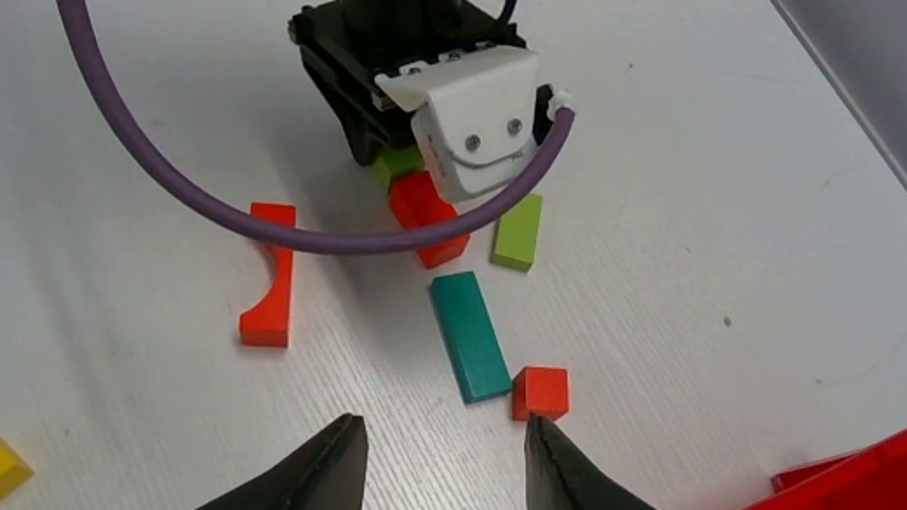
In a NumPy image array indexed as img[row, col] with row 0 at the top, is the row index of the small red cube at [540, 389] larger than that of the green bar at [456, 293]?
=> yes
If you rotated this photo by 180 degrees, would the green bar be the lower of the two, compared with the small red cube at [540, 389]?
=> yes
